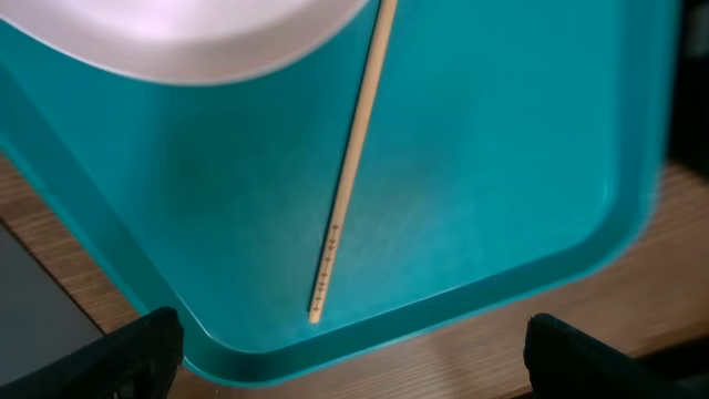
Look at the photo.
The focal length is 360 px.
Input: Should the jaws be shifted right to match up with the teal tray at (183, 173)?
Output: no
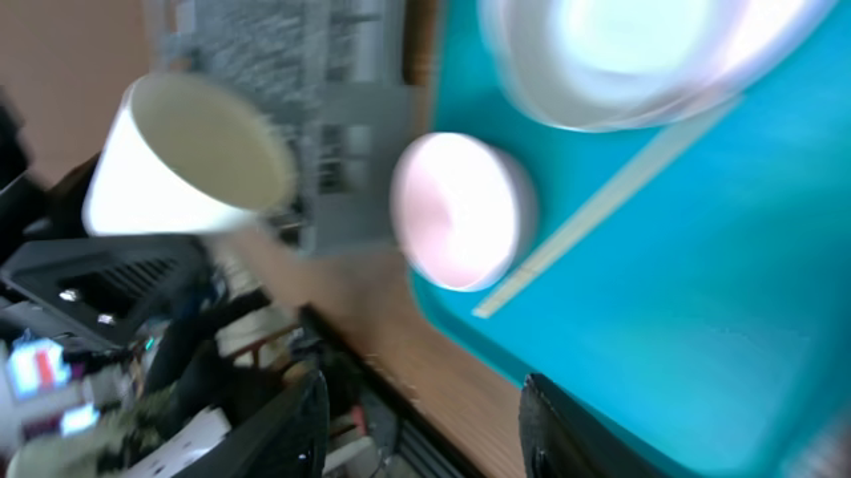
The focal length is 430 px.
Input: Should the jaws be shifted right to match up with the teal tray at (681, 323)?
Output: yes
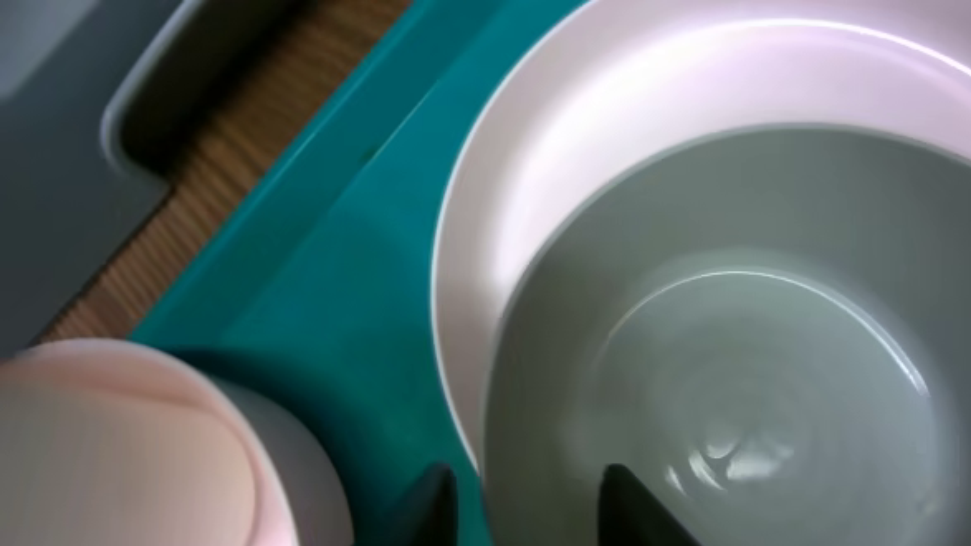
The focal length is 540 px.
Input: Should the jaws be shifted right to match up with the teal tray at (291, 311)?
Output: no
